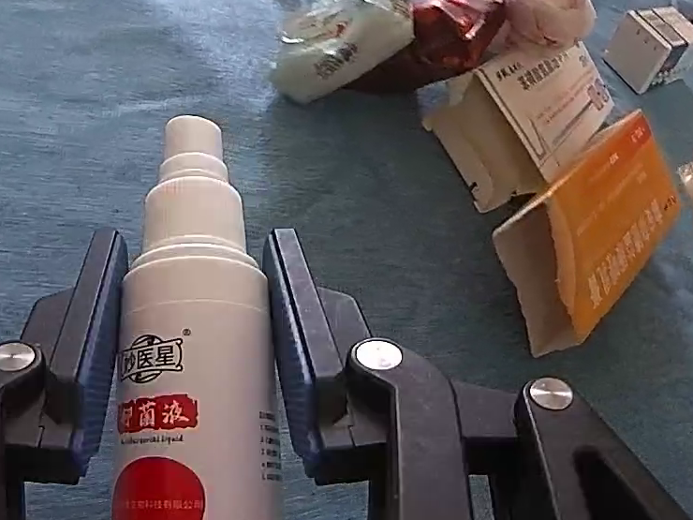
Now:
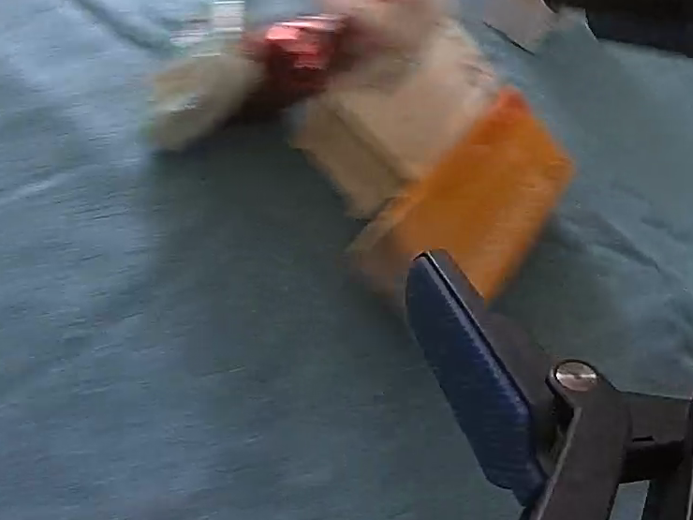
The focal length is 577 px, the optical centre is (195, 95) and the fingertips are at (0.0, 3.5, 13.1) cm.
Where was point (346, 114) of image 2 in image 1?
[492, 99]
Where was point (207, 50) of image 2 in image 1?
[358, 2]
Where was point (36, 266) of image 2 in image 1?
[134, 187]
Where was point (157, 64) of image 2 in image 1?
[286, 13]
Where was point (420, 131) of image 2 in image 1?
[554, 136]
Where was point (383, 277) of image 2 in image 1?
[519, 267]
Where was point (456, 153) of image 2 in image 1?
[595, 160]
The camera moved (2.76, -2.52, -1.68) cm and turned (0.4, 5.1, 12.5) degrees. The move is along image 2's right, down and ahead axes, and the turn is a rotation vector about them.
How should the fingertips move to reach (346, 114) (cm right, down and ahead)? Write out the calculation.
In image 1: (492, 99)
Lens distortion: too large to triangulate
Depth ≈ 20.3 cm
Right of the camera = (x - centre x) × depth / focal length = (346 - 195) × 20.3 / 577 = 5.3 cm
Down from the camera = (y - centre y) × depth / focal length = (114 - 95) × 20.3 / 577 = 0.7 cm
From the fingertips = (right, down, depth) - fingertips = (5.3, 0.7, 20.3) - (0.0, 3.5, 13.1) = (5.3, -2.8, 7.2) cm
Between the fingers? no
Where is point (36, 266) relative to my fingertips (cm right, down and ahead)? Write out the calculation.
In image 1: (134, 187)
Lens distortion: too large to triangulate
Depth ≈ 19.2 cm
Right of the camera ≈ -5.6 cm
Down from the camera ≈ 6.0 cm
From the fingertips = (right, down, depth) - fingertips = (-5.6, 6.0, 19.2) - (0.0, 3.5, 13.1) = (-5.6, 2.5, 6.1) cm
Between the fingers? no
